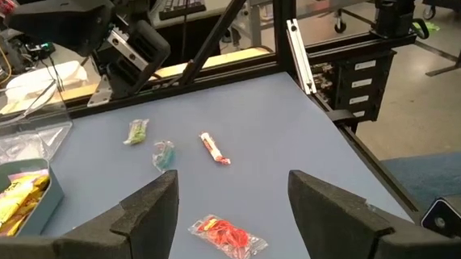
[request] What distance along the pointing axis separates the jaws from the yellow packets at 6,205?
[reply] 6.8 inches ahead.
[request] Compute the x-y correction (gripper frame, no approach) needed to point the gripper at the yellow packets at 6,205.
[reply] The gripper should go 10.2 inches to the left and 4.9 inches down.
